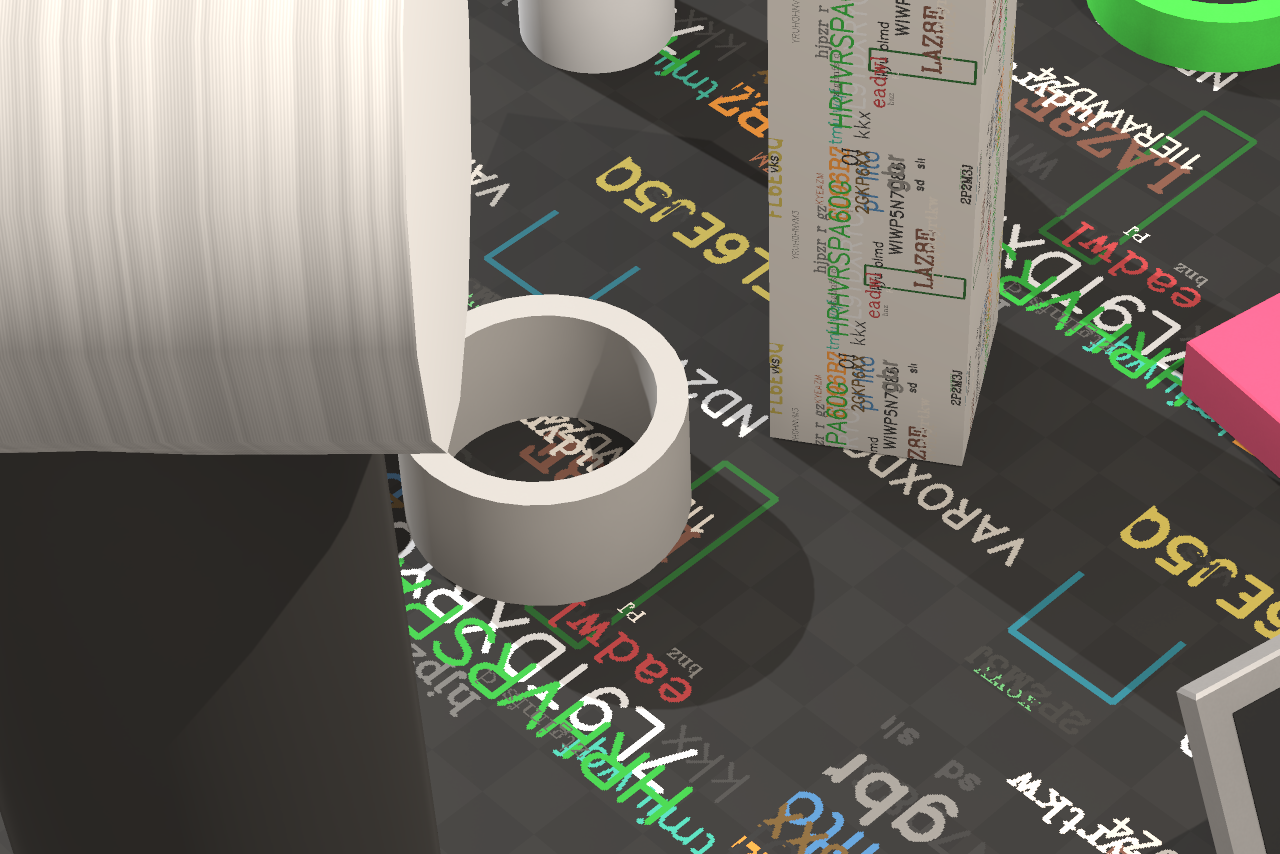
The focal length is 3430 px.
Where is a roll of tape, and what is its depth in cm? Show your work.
Location: (564, 517)
Endpoints: (539, 295), (548, 604)
Size in pixels = √((548 - 539)² + (604 - 295)²) = 309 px
Physical size ≈ 10.7 cm
Distance from the camera = focal length × physical size / size in pixels = 3430 × 10.7 / 309 = 118.8 cm
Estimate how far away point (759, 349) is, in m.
1.19
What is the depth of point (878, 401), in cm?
113.9
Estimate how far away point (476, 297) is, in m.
1.22
